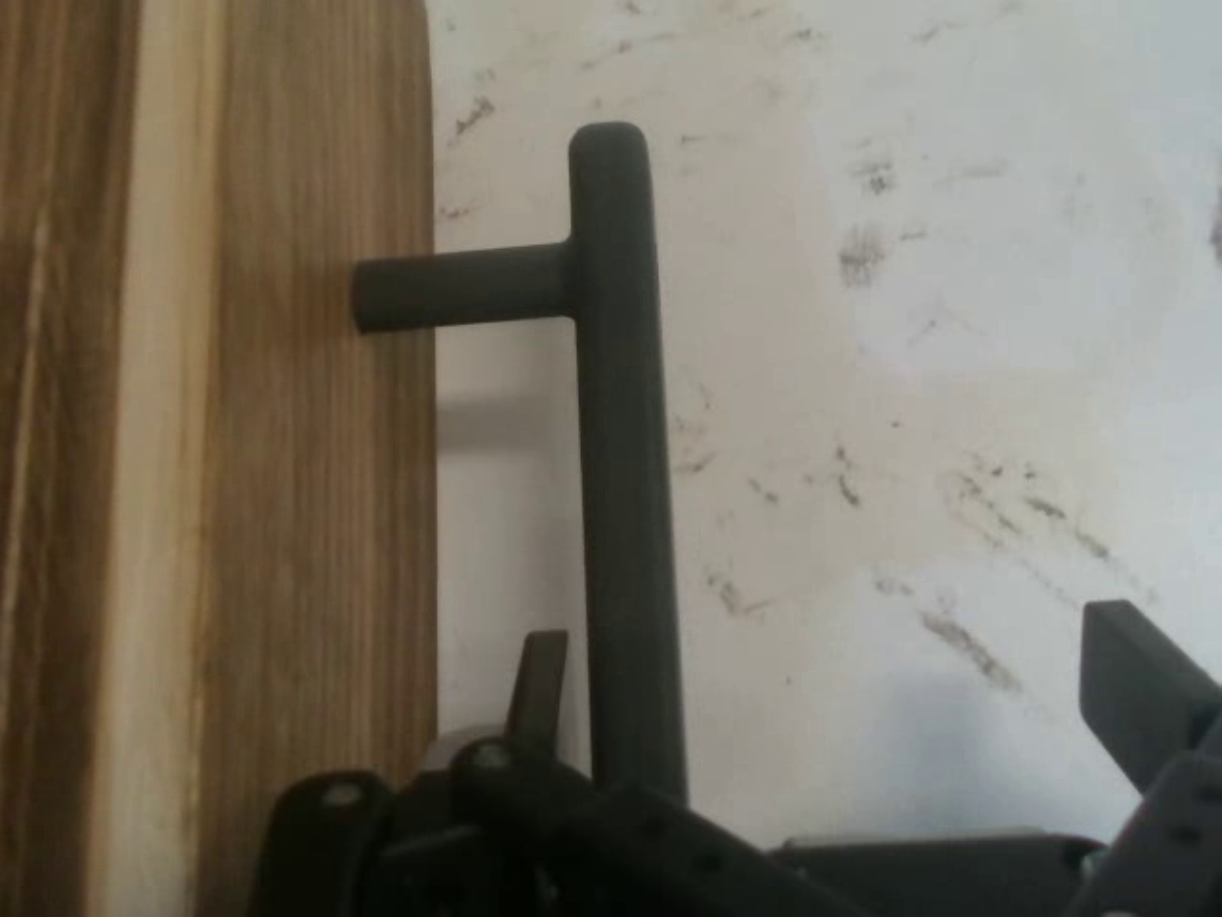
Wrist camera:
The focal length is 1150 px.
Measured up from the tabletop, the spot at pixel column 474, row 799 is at 0.13 m.
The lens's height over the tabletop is 0.26 m.
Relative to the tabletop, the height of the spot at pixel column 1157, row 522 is 0.00 m.
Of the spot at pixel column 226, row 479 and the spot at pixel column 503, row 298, the spot at pixel column 226, row 479 is higher.
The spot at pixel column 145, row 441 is 0.13 m above the tabletop.
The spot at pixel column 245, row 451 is 0.11 m above the tabletop.
